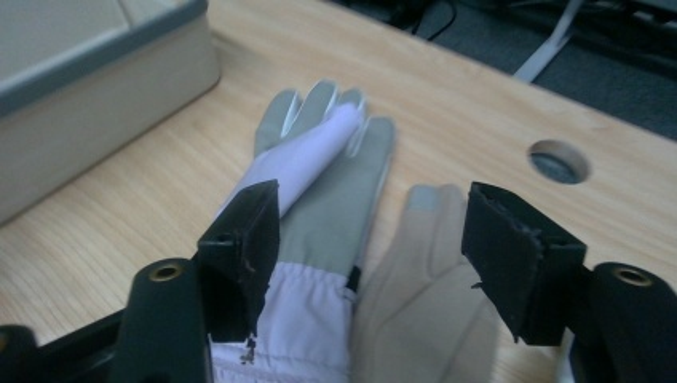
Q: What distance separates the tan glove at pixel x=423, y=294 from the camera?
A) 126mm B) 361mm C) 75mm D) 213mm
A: D
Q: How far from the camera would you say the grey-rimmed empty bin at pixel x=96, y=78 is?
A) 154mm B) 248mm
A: B
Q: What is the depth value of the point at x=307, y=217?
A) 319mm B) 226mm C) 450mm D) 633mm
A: B
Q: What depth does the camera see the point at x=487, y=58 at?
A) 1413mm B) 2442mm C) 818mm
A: A
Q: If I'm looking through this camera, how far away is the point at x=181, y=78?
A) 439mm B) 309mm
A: B
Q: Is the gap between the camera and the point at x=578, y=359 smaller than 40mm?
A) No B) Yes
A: A
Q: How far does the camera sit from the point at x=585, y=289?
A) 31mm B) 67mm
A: B
